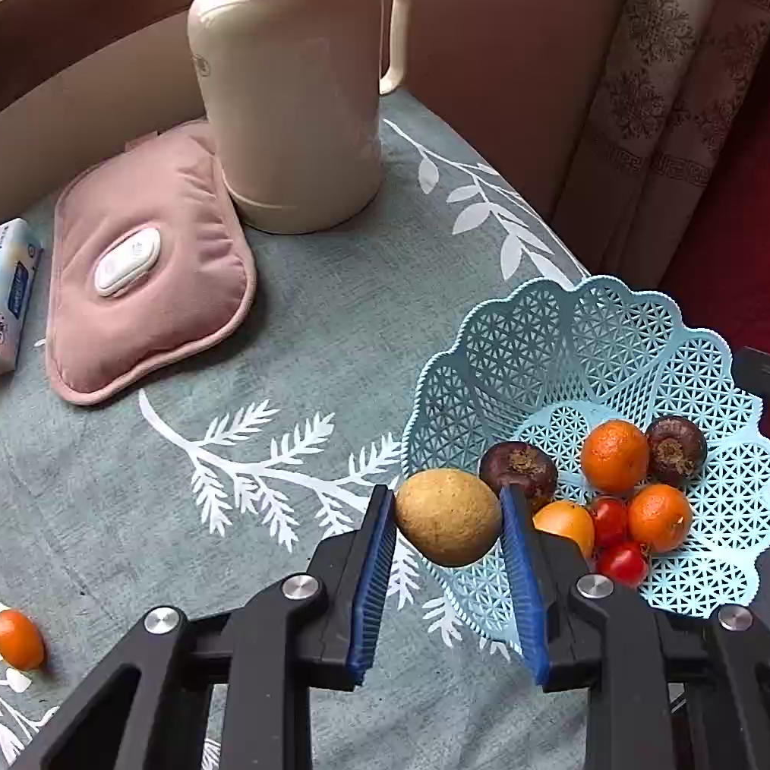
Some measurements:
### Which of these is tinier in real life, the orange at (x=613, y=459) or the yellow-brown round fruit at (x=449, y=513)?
the yellow-brown round fruit

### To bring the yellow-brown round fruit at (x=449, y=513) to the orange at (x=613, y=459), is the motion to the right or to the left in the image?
right

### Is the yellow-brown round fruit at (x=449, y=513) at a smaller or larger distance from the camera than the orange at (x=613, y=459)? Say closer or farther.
closer

